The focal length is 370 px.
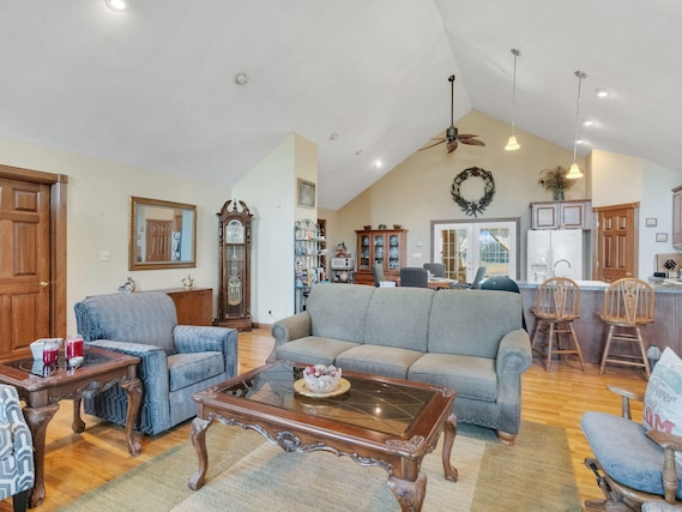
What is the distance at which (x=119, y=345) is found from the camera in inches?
98.4

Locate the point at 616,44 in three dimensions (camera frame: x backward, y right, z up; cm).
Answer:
(-329, 239, 183)

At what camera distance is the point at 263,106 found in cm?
481

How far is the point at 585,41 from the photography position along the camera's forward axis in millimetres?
3445

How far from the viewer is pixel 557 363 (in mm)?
4190

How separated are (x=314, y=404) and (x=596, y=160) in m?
6.81

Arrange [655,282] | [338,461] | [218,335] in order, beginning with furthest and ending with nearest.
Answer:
[655,282]
[218,335]
[338,461]

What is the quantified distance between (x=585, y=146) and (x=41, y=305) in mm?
8201

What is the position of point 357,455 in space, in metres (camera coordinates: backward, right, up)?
(-1.56, 0.07, -0.83)

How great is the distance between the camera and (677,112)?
3.87 metres

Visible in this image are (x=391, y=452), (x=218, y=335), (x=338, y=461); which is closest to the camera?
(x=391, y=452)

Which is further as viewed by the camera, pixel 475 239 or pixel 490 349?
pixel 475 239

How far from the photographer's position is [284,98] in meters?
4.82

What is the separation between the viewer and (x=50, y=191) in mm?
4003

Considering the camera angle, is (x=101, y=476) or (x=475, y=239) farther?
(x=475, y=239)

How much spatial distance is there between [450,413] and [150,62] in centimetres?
390

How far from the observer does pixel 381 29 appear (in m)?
4.39

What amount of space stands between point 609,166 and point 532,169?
1617mm

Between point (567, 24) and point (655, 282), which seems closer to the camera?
point (567, 24)

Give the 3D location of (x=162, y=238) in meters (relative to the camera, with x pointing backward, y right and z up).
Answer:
(-5.15, -2.48, 0.25)

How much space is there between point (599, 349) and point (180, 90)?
213 inches

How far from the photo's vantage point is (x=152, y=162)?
192 inches

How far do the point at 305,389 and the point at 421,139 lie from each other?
24.1 ft
